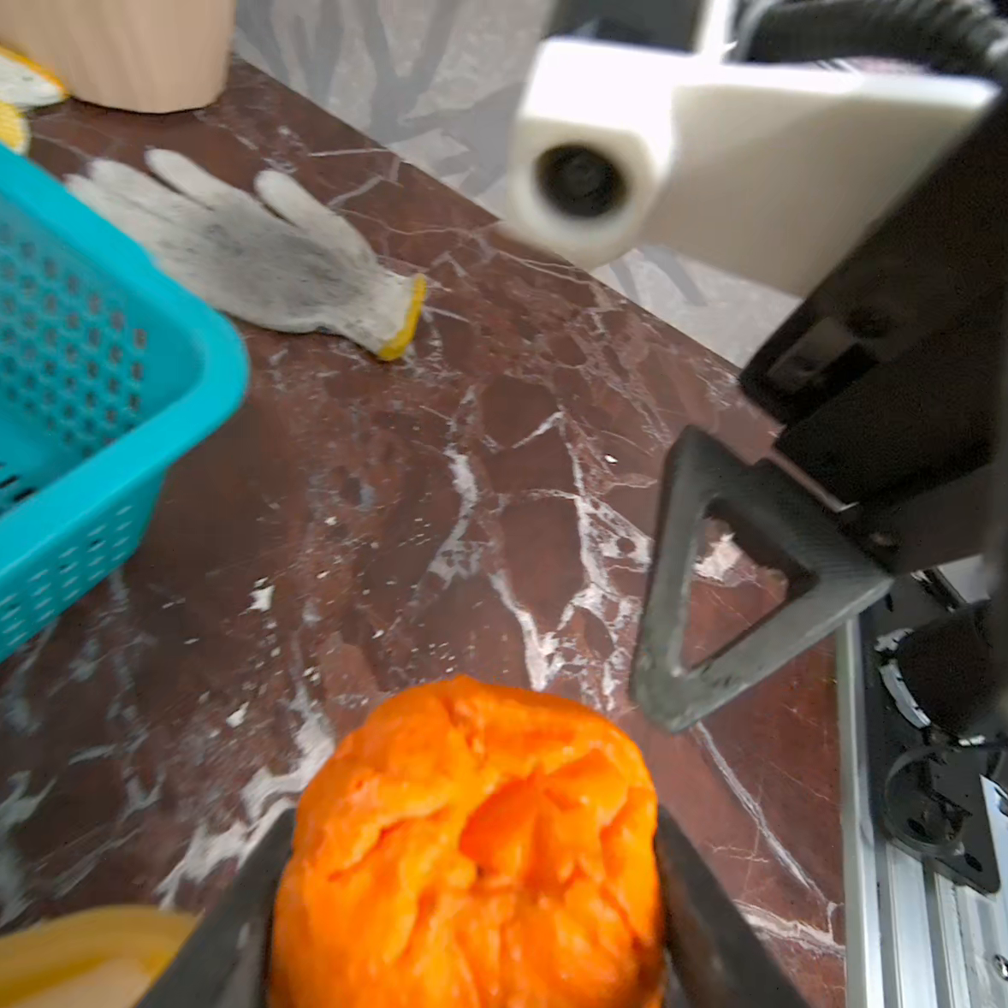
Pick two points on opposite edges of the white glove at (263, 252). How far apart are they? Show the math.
Physical size ≈ 21.3 cm
Endpoints: (149, 167), (401, 354)
Apparent size = √((401 - 149)² + (354 - 167)²) = 314 px
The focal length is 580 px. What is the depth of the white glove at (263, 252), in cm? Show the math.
Depth = focal length · physical size / apparent size = 580 · 21.3 / 314 = 39.3 cm
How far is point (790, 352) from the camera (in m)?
0.147
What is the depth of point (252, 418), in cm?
31.3
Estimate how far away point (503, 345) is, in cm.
42.4
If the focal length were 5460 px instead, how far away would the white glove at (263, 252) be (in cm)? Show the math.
Depth = focal length · physical size / apparent size = 5460 · 21.3 / 314 = 370.4 cm
